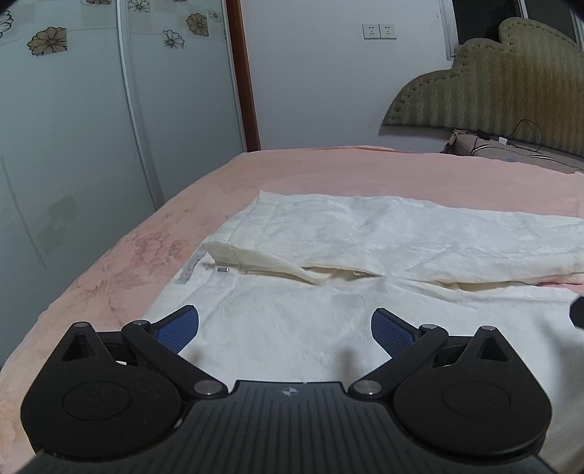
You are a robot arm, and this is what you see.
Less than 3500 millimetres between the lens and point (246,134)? Yes
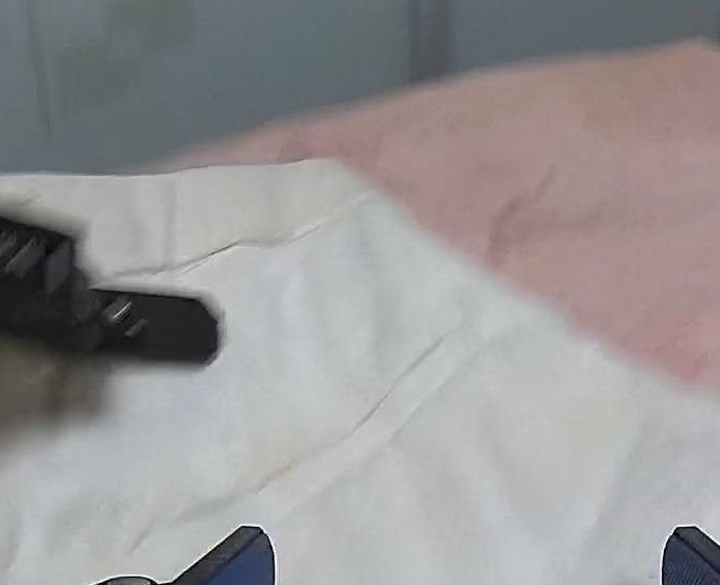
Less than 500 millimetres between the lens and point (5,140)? No
